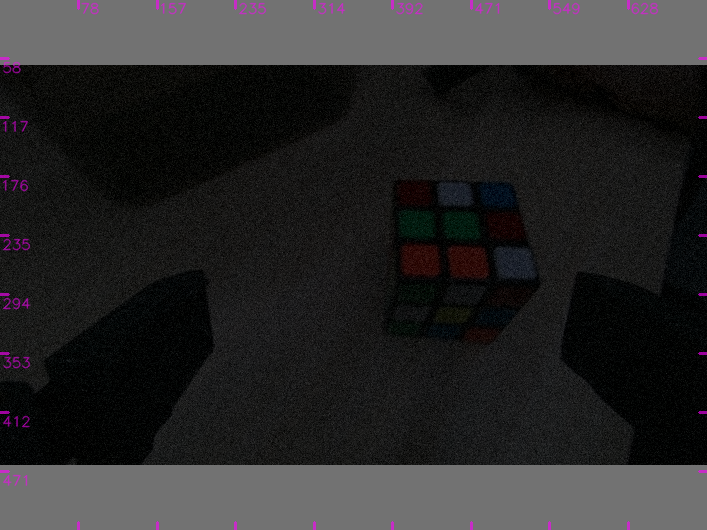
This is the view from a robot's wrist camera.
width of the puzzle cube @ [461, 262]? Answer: about 57 millimetres
